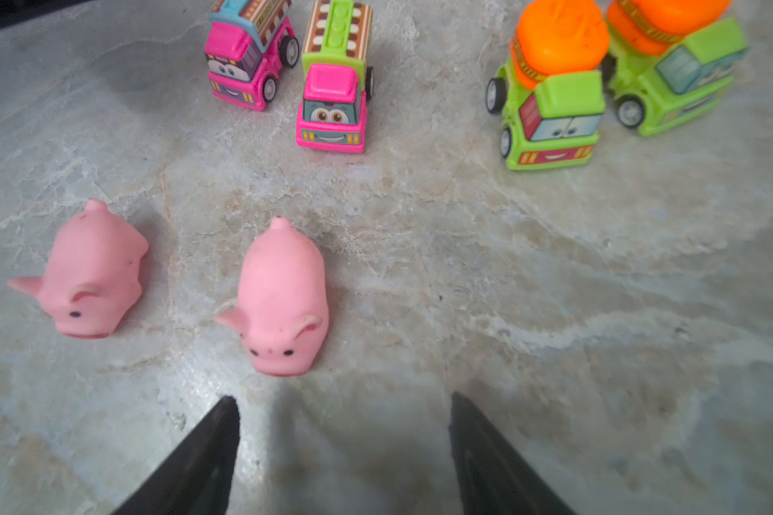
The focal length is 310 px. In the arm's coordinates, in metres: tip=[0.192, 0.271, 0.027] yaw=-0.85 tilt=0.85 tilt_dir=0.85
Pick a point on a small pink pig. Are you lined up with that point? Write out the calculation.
Small pink pig: pixel (87, 289)
Where the gripper would land if it went straight down: (347, 406)
Gap right in the picture ~ -0.089 m
Gap up in the picture ~ 0.037 m
Picture right, in the arm's axes = (cos(yaw), sin(yaw)) = (cos(-0.85), sin(-0.85)) = (0.660, -0.751)
Picture up, in the arm's axes = (-sin(yaw), cos(yaw)) = (0.751, 0.660)
Move = gap right * picture right + gap up * picture up = -0.089 * (0.660, -0.751) + 0.037 * (0.751, 0.660) = (-0.031, 0.091) m
New position = tip + move = (0.192, 0.271) + (-0.031, 0.091) = (0.161, 0.362) m
Distance to move = sqrt((-0.031)**2 + 0.091**2) = 0.096 m
Lined up (within 0.02 m)? 0.096 >= 0.02, so no
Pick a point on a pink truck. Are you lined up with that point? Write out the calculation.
Pink truck: pixel (251, 46)
Where the gripper would land if it went straight down: (347, 406)
Gap right in the picture ~ -0.038 m
Gap up in the picture ~ 0.136 m
Picture right, in the arm's axes = (cos(yaw), sin(yaw)) = (cos(-0.85), sin(-0.85)) = (0.660, -0.751)
Picture up, in the arm's axes = (-sin(yaw), cos(yaw)) = (0.751, 0.660)
Move = gap right * picture right + gap up * picture up = -0.038 * (0.660, -0.751) + 0.136 * (0.751, 0.660) = (0.077, 0.118) m
New position = tip + move = (0.192, 0.271) + (0.077, 0.118) = (0.269, 0.389) m
Distance to move = sqrt(0.077**2 + 0.118**2) = 0.141 m
Lined up (within 0.02 m)? 0.141 >= 0.02, so no
